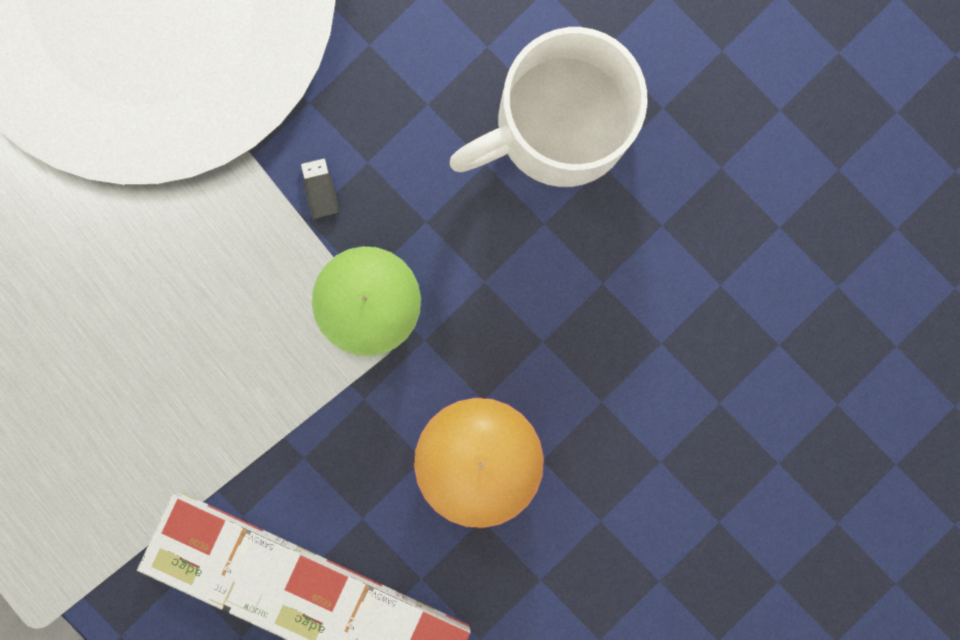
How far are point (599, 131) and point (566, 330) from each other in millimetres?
120

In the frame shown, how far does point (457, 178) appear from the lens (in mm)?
1146

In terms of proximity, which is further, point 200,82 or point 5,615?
point 5,615

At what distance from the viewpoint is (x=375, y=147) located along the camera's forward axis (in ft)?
3.758

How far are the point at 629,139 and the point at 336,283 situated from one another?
184mm

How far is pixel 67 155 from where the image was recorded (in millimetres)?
1120

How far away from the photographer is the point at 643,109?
106.7cm

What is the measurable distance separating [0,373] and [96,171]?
133 mm

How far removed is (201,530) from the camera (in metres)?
1.091

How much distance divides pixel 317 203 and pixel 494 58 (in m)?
0.138

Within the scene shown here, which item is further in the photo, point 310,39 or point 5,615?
point 5,615

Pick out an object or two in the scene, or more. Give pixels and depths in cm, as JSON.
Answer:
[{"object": "box", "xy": [281, 582], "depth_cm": 109.1}]

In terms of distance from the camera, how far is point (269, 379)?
3.729 feet

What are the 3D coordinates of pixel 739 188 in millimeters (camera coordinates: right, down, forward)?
(156, -79, 1150)

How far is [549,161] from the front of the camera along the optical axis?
106.5 cm

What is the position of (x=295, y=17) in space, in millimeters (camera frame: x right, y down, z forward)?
(-109, -178, 1132)

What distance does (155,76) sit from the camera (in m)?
1.139
